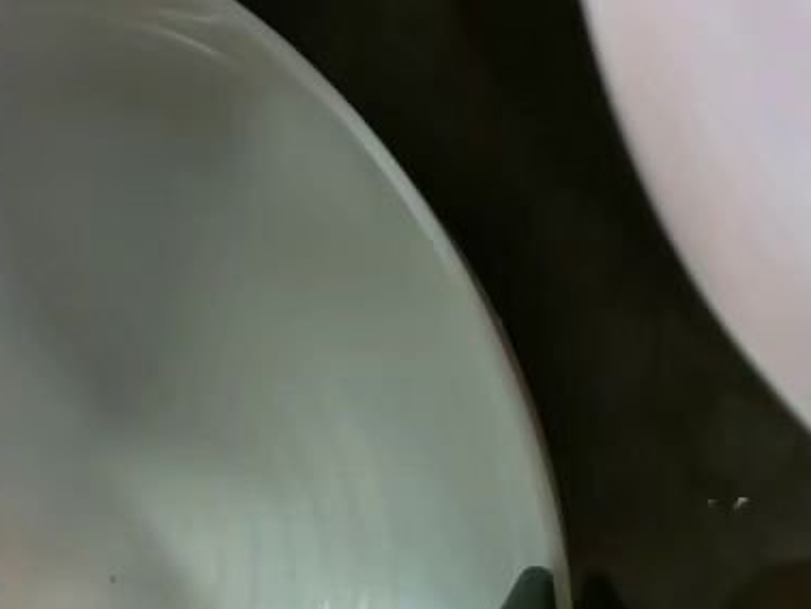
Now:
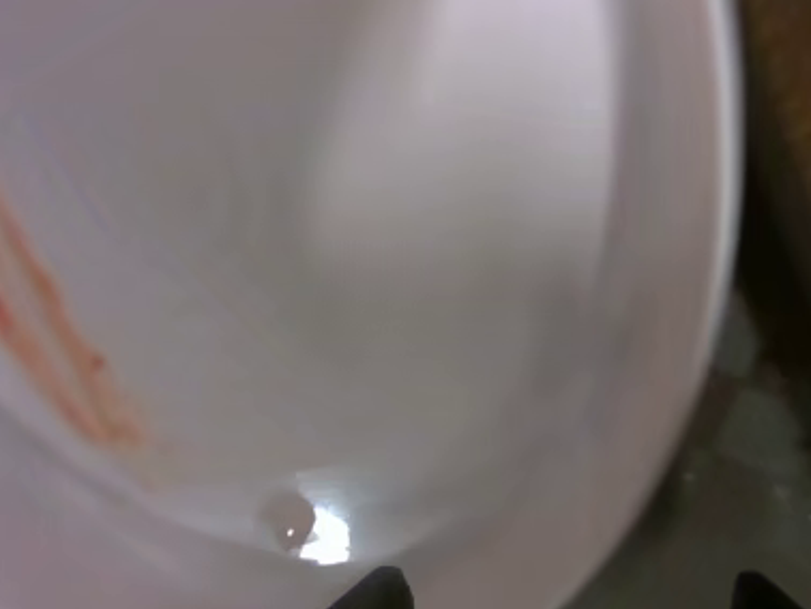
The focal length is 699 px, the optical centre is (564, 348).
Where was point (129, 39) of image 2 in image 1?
out of view
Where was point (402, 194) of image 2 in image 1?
out of view
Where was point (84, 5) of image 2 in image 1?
out of view
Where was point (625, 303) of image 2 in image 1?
out of view
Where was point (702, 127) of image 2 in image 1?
out of view
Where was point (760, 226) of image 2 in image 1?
out of view
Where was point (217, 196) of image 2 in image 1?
out of view
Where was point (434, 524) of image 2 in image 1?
out of view
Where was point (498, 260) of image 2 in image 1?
out of view
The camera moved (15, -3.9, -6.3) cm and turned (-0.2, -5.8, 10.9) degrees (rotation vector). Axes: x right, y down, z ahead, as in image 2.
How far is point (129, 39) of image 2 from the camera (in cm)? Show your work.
Match in image 1: out of view, so can't triangulate
Depth by eye ≈ 12.7 cm
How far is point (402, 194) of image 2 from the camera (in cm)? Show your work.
Match in image 1: out of view, so can't triangulate
Depth by eye ≈ 11.8 cm
